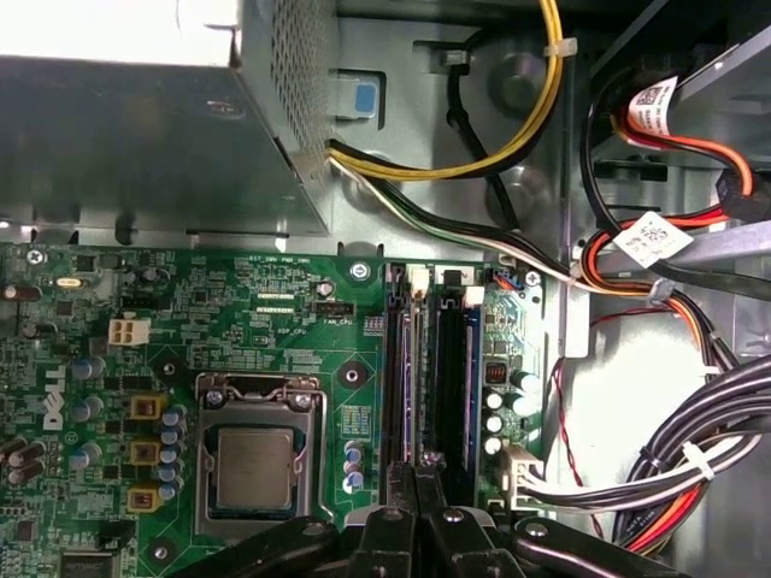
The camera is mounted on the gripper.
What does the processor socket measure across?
About 3.1cm.
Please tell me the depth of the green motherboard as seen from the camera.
About 19.9cm.
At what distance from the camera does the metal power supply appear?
About 8.3cm.
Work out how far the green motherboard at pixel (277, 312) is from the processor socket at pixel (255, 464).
About 6.2cm.
